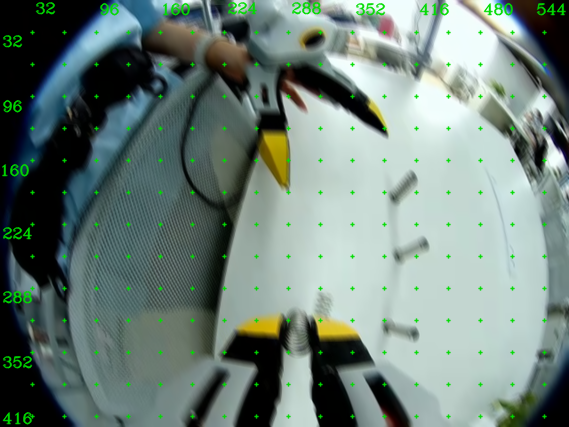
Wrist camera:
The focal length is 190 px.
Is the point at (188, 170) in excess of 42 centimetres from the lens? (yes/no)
No.
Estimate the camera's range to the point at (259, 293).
20.5 centimetres.
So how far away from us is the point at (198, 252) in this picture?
22.2 centimetres.
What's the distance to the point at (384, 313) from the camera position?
19.5 centimetres.
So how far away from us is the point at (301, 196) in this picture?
24.7 centimetres.
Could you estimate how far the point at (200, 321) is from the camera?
20.4 centimetres.
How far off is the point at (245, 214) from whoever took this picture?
23.7 centimetres.
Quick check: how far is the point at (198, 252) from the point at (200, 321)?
9.3 centimetres.
